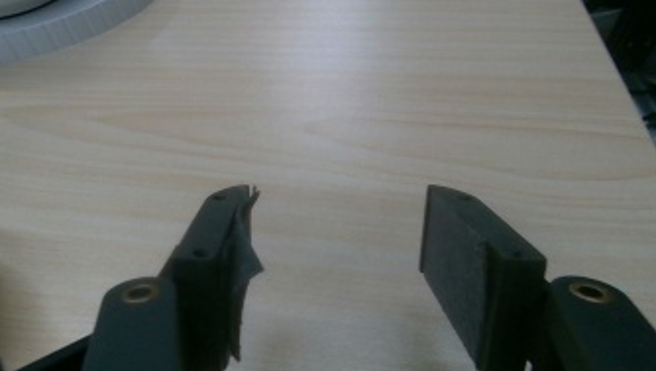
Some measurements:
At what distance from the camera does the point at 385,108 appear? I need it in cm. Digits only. 17.6
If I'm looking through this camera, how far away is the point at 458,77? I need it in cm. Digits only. 18.7
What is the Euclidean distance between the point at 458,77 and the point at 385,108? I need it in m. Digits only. 0.038
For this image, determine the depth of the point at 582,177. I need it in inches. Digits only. 5.9
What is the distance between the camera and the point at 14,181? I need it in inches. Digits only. 6.3
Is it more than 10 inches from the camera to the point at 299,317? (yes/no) no
